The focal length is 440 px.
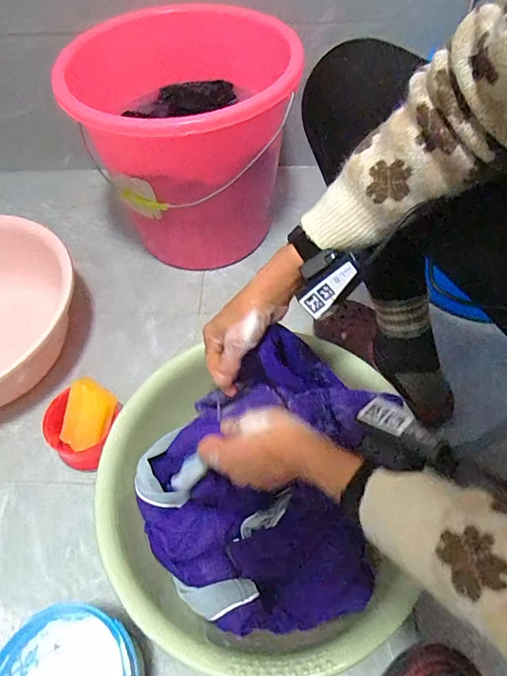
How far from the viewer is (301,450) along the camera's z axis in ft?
1.15

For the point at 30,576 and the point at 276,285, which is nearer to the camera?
the point at 276,285

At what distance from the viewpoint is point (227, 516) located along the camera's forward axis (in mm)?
539

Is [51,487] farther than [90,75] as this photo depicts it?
No

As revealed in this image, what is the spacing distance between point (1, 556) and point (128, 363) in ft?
0.99

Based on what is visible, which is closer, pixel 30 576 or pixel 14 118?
pixel 30 576

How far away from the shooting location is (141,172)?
61.0cm

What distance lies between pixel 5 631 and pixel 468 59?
721 millimetres

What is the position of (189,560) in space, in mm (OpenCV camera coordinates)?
(-73, 250, 510)

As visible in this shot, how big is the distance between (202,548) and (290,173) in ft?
2.31

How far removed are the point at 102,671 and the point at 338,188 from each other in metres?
0.56

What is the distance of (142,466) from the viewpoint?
52.2cm

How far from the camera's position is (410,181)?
0.34 m

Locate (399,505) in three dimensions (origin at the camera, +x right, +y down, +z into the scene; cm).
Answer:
(9.2, 10.5, 28.7)

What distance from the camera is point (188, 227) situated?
2.328ft

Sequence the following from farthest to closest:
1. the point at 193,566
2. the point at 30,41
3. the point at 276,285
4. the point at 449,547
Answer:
the point at 30,41
the point at 193,566
the point at 276,285
the point at 449,547

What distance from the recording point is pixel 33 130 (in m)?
0.94

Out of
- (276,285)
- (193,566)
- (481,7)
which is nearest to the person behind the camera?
(481,7)

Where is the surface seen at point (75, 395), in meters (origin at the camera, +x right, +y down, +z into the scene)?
(-0.243, 0.076, 0.598)

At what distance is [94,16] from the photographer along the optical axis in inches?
32.18

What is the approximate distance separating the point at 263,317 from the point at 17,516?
45.1 centimetres

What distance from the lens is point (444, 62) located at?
0.30 m

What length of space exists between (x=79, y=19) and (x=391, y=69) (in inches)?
26.72
